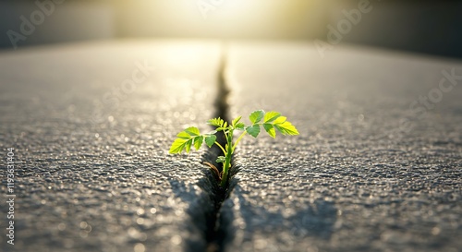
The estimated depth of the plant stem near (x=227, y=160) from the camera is 50.2 centimetres.
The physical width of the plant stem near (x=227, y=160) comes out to 0.4 centimetres.
